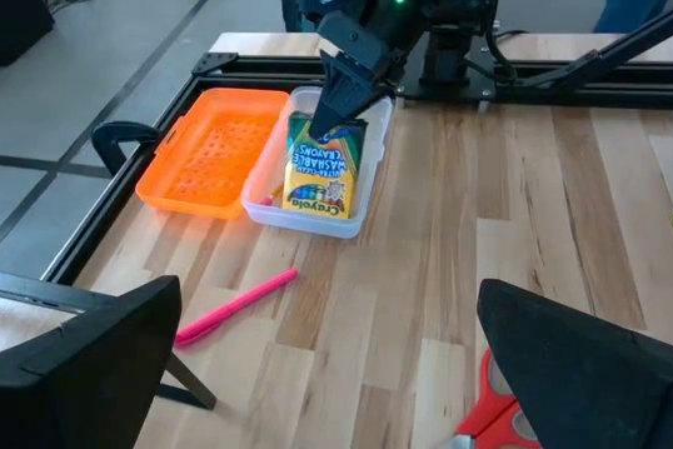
Looking at the gripper, is the scissors off to its left or its right?
right
wrist cam: the scissors above or below the jaws' center line, how far
down by 18.0 cm
From the tips of the fingers, how far forward along the approach axis is the scissors?
roughly 13.0 cm
What is the depth gap between the gripper fingertips and the yellow crayon box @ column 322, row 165, along the approach direction only?
roughly 31.9 cm
